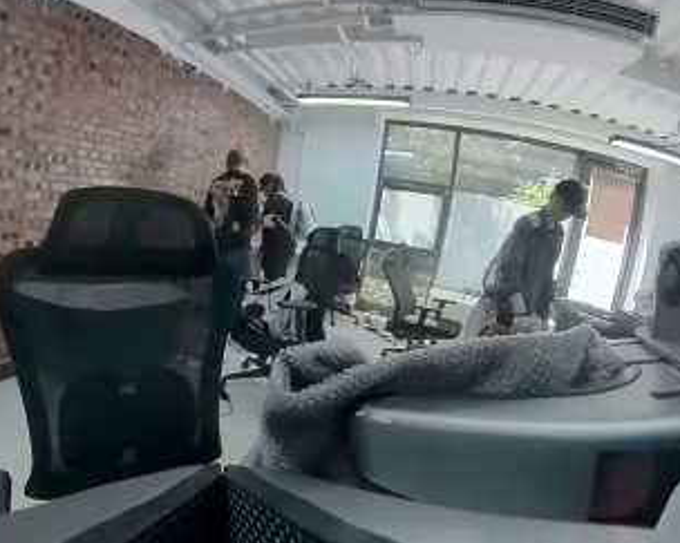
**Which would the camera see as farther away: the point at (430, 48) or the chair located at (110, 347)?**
point at (430, 48)

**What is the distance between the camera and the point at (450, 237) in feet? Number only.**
14.1

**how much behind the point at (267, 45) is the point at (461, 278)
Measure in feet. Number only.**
5.7

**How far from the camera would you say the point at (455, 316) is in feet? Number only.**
11.2

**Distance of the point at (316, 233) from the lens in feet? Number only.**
7.4

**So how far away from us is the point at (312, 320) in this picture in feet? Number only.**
6.5

